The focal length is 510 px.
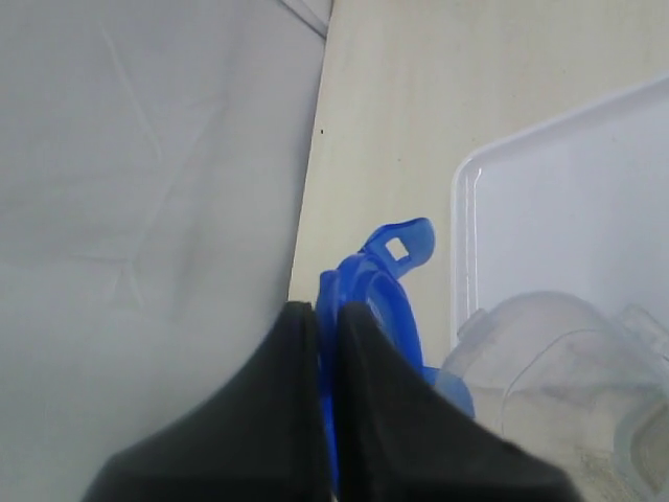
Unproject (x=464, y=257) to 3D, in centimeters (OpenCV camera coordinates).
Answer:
(10.7, 2.5, 41.6)

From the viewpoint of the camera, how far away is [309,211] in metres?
0.63

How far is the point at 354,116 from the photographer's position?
62.4 cm

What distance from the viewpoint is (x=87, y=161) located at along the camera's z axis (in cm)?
50.0

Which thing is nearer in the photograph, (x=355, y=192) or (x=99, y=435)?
(x=99, y=435)

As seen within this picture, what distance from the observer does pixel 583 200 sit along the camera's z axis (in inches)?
14.14

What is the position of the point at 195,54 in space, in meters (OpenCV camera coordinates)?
(-0.161, -0.204, 0.612)

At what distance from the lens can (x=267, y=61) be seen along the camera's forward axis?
0.69 meters

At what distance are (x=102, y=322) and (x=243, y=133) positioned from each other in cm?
27.4

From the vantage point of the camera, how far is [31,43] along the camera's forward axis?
490mm

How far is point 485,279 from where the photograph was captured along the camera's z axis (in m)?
0.40

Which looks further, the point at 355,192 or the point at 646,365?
the point at 355,192

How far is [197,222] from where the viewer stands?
0.56m

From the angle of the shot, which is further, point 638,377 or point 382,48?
point 382,48

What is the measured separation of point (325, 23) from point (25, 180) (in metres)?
0.48

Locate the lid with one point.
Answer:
(376, 289)

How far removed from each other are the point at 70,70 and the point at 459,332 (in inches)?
17.27

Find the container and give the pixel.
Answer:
(564, 378)

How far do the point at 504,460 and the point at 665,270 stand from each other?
0.986ft
